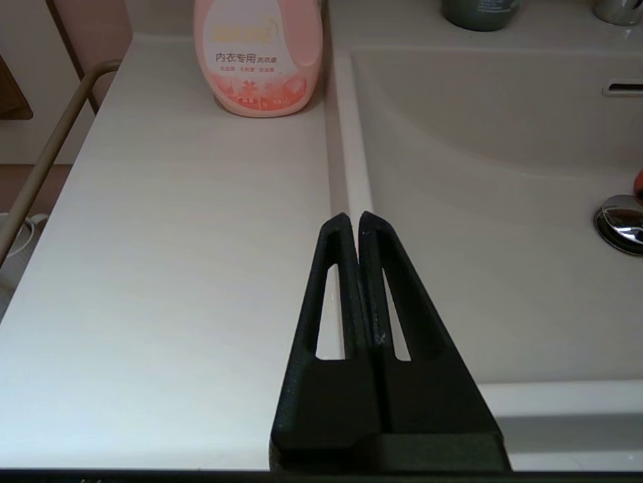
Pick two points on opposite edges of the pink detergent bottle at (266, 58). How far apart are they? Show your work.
Physical span: about 11.5 cm
Edges: (198, 58), (321, 58)
Span in the image = 321 - 198 = 123 px
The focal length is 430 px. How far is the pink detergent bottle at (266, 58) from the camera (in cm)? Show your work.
Depth = focal length * physical span / span in the image = 430 * 11.5 / 123 = 40.2 cm
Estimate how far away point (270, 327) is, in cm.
31.5
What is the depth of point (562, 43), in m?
0.453
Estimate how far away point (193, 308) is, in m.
0.324
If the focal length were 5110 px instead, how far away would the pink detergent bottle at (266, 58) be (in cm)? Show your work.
Depth = focal length * physical span / span in the image = 5110 * 11.5 / 123 = 477.8 cm
